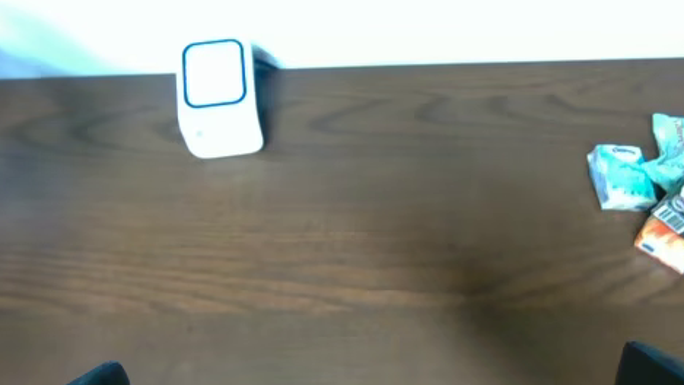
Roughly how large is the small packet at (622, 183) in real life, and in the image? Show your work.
Real size ~ 7.6 cm
Opposite edges: (610, 144), (630, 208)
Size in pixels = sqrt((630 - 610)**2 + (208 - 144)**2) = 67 px
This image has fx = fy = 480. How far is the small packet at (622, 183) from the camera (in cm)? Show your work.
Distance = focal length * real size / size in pixels = 480 * 7.6 / 67 = 54.4 cm
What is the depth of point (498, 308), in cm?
47.1
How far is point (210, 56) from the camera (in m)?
0.550
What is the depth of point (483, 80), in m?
0.636
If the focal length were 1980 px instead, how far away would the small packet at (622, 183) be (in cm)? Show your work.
Distance = focal length * real size / size in pixels = 1980 * 7.6 / 67 = 224.6 cm
